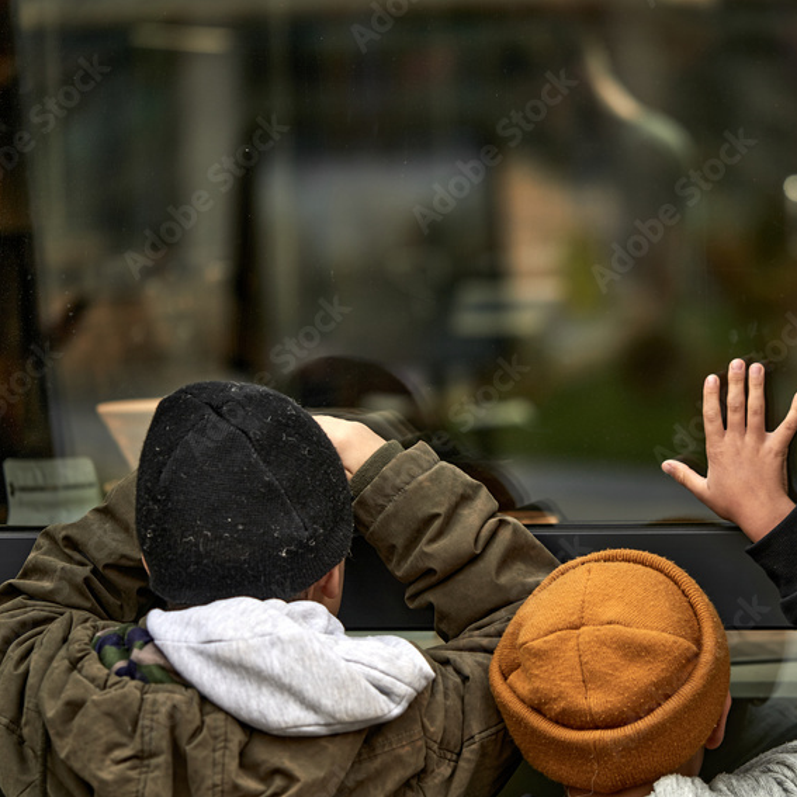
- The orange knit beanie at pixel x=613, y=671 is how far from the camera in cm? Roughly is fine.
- 124 cm.
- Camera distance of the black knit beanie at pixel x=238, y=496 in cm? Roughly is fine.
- 125 cm.
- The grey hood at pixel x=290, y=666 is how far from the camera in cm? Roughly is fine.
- 121 cm.
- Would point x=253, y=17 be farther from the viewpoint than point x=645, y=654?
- Yes.
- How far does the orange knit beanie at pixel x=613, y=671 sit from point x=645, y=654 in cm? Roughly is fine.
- 3 cm.
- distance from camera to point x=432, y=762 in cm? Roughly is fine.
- 134 cm.
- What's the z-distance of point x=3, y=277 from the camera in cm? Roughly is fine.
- 165 cm.
